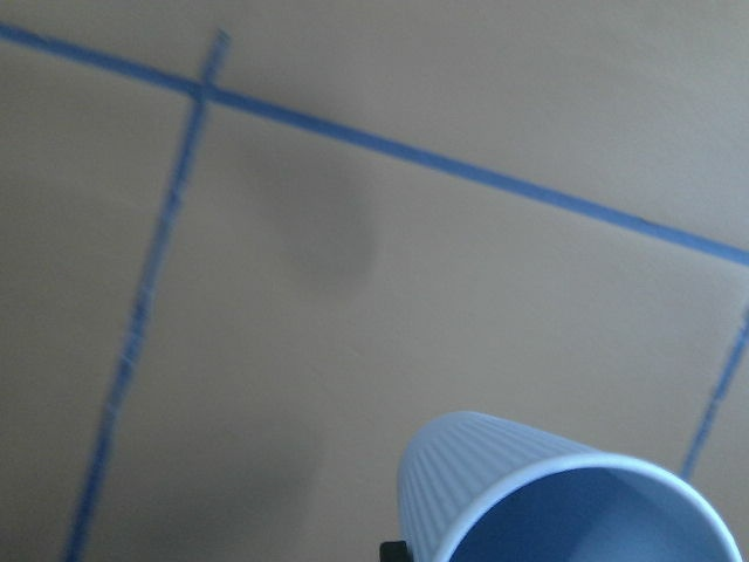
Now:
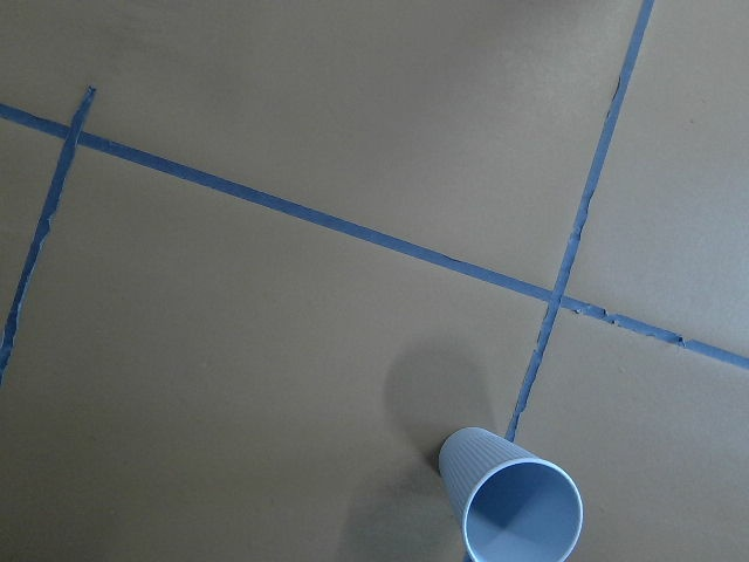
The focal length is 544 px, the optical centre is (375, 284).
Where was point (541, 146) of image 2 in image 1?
out of view
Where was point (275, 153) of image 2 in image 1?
out of view
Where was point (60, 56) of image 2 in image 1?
out of view
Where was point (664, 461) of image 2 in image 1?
out of view
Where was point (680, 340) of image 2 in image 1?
out of view
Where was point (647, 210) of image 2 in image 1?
out of view
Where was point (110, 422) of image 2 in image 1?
out of view
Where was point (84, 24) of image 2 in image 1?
out of view
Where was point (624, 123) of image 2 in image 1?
out of view
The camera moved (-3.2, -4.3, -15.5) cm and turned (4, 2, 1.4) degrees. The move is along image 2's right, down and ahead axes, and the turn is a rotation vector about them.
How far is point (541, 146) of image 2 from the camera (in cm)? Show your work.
Same point in image 1: out of view, so can't triangulate
Estimated depth ≈ 45.6 cm
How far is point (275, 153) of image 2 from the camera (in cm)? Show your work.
Same point in image 1: out of view, so can't triangulate
Estimated depth ≈ 42.1 cm
